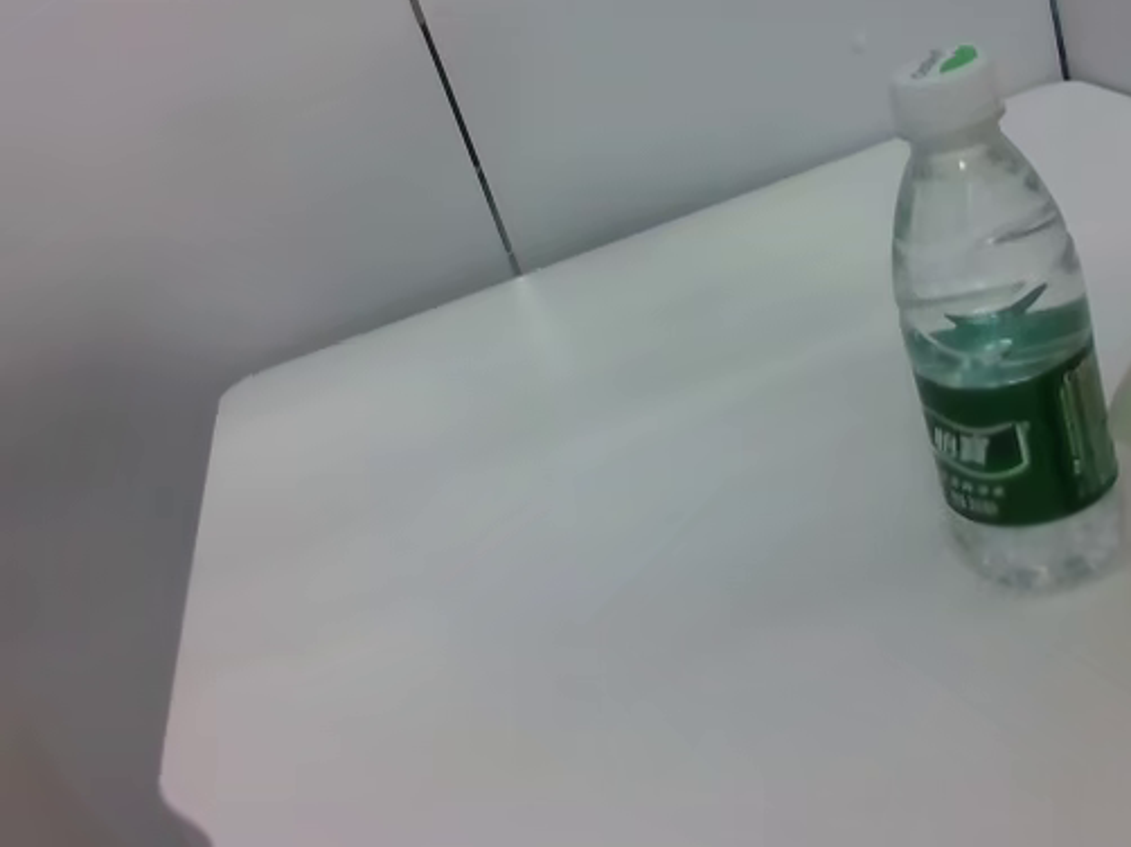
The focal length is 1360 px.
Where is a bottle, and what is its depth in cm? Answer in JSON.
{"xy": [987, 284], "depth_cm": 41.6}
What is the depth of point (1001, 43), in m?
0.927
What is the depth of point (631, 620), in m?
0.508
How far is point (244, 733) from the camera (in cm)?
51.2
